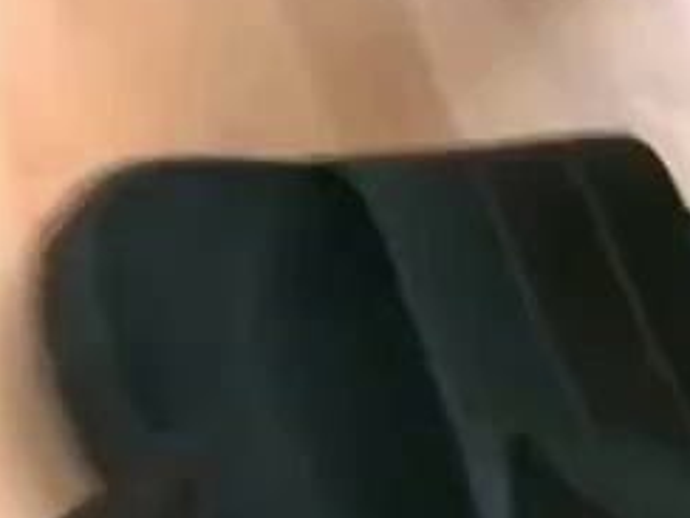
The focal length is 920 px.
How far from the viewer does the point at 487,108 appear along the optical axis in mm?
300

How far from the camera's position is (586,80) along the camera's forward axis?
34.0 cm

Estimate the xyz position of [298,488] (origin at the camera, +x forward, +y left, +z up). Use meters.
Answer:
(0.171, 0.009, -0.044)

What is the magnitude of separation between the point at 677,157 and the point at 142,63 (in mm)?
215

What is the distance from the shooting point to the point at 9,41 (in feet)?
0.680

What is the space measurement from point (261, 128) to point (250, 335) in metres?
0.082

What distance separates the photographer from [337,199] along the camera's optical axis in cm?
19.8

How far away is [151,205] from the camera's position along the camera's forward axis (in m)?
0.178

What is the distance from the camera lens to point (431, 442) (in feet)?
0.605

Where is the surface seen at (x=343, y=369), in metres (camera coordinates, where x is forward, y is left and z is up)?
(0.184, 0.001, -0.022)

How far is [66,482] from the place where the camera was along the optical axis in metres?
0.176

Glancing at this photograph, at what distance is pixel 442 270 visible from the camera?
0.199 meters

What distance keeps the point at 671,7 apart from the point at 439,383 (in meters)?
0.272

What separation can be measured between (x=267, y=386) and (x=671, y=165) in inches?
8.98

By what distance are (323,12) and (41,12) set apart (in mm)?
88

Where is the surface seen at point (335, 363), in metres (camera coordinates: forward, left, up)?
(0.184, 0.002, -0.021)

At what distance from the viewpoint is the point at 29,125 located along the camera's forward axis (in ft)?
0.664

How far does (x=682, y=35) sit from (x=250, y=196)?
269mm
